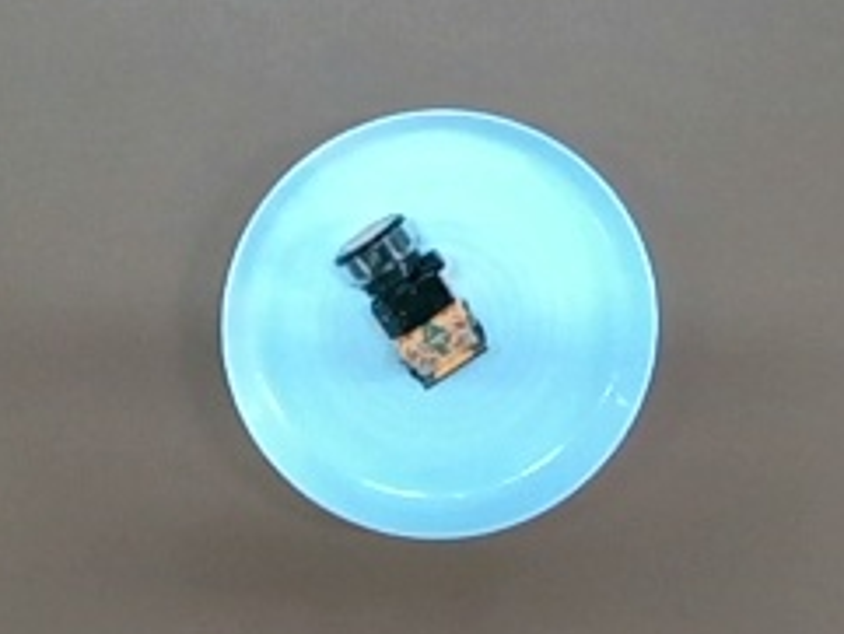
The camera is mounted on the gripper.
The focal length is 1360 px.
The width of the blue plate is 18.5 centimeters.
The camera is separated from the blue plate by 60.7 centimeters.
